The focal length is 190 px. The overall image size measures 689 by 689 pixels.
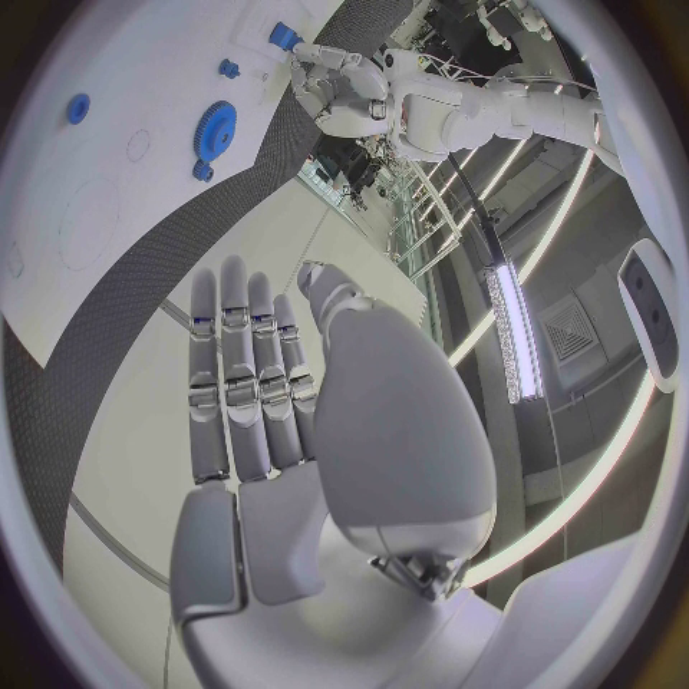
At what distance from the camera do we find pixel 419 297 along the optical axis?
1.737m

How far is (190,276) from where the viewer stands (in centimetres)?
79.2

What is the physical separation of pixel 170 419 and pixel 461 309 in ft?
10.719

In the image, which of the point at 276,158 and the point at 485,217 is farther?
the point at 485,217

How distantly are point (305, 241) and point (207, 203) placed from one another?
3.648ft

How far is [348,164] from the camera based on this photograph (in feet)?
5.319

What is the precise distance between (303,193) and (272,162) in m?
0.969

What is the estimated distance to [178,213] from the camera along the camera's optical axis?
0.625ft

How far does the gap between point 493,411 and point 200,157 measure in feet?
8.746

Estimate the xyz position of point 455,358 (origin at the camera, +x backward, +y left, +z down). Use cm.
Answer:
(-154.9, -104.6, 9.7)

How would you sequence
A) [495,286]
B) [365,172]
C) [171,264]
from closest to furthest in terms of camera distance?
[171,264] → [495,286] → [365,172]

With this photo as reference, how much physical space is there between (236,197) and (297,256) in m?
0.988

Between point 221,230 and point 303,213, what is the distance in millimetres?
1026

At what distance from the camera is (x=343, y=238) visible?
4.517ft

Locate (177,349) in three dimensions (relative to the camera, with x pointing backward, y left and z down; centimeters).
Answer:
(-70.1, 72.0, 1.8)

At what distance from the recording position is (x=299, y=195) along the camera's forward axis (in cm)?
119.3

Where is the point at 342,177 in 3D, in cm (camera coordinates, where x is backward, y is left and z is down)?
(-179.8, -4.7, -143.2)

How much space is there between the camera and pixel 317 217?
127.9 cm

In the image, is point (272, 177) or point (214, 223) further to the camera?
point (272, 177)

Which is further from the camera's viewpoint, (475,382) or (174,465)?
(475,382)

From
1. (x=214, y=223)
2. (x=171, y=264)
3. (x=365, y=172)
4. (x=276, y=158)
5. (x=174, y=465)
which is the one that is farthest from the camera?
(x=365, y=172)

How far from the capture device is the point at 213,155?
15.9 cm

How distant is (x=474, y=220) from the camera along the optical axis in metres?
2.545
